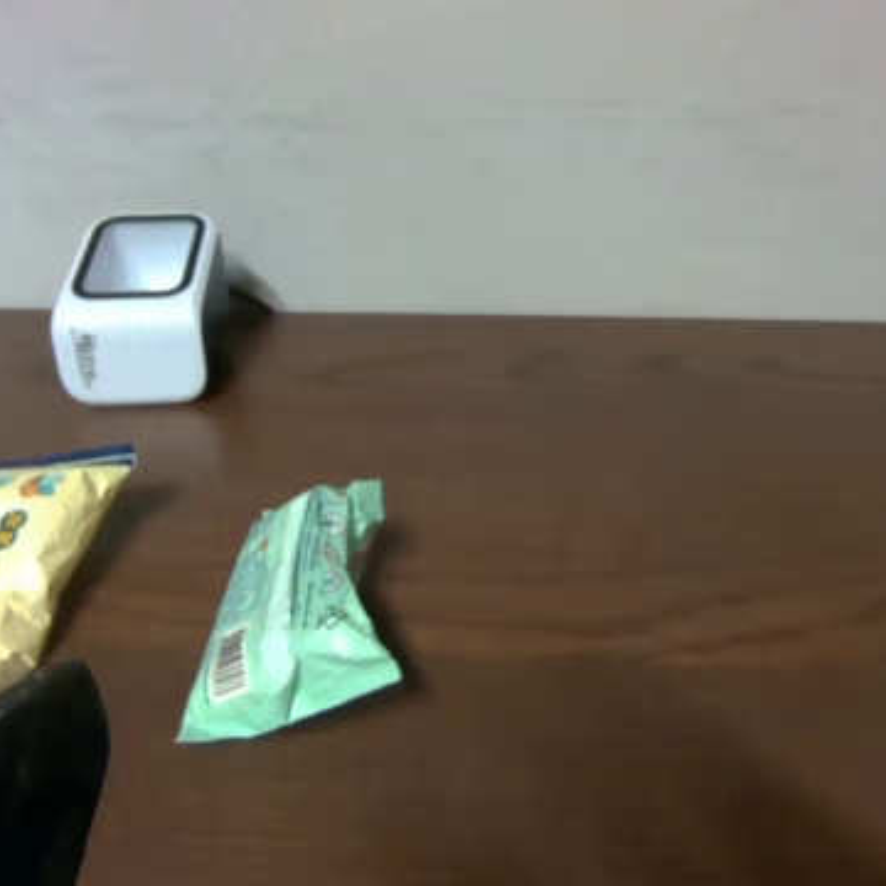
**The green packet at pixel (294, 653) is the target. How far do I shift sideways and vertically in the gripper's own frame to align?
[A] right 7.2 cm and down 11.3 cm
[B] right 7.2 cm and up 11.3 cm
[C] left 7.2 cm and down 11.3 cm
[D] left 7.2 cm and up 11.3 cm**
C

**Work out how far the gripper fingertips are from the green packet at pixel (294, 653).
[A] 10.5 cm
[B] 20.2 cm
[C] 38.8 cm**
B

